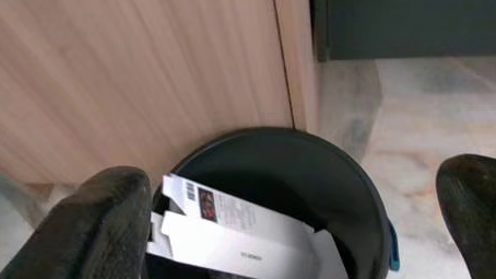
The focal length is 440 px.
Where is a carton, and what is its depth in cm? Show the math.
Pixel: (240, 243)
Endpoints: (240, 276), (261, 206)
Size in pixels = sqrt((261 - 240)^2 + (276 - 206)^2) = 73 px
Real size: about 9.7 cm
Depth = focal length * real size / size in pixels = 440 * 9.7 / 73 = 58.5 cm
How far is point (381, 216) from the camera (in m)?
0.491
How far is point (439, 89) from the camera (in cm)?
86.3
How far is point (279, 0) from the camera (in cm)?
41.3
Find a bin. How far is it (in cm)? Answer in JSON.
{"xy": [377, 230], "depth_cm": 50.3}
